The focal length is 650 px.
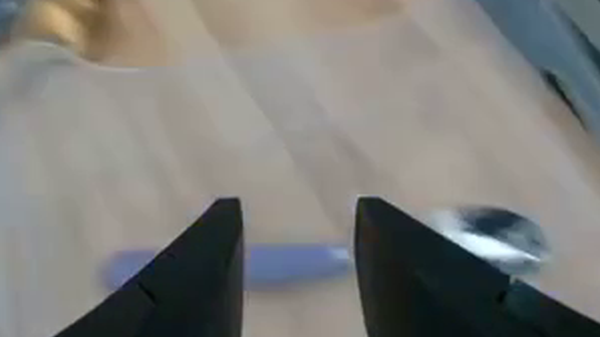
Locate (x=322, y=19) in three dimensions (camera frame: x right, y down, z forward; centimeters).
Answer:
(1.0, -7.3, 31.6)

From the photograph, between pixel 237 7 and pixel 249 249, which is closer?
pixel 249 249

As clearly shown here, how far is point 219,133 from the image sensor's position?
28.0 cm

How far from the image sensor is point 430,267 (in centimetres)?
8.2

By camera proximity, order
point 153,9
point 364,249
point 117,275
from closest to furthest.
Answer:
point 364,249, point 117,275, point 153,9

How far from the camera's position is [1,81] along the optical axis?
27.5 centimetres

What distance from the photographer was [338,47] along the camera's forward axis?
12.20 inches

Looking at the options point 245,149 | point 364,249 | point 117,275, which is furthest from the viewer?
point 245,149

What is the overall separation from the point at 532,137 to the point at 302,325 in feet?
0.453

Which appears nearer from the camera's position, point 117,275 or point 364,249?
point 364,249

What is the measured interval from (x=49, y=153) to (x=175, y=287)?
8.39 inches

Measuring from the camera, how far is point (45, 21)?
0.916 feet

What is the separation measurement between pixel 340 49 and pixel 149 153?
10.4 centimetres

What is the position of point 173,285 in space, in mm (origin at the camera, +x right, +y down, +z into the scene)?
(-14, 13, 72)

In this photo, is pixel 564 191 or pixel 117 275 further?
pixel 564 191

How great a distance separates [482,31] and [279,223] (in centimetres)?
14.7

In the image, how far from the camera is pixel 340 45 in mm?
310

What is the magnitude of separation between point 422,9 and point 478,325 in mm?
280

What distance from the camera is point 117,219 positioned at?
25.6 cm

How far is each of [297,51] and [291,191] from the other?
73mm

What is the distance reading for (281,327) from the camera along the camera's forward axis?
0.247 meters

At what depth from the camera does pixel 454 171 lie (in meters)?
0.288

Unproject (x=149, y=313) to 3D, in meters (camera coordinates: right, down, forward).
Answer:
(-0.015, 0.015, 0.066)
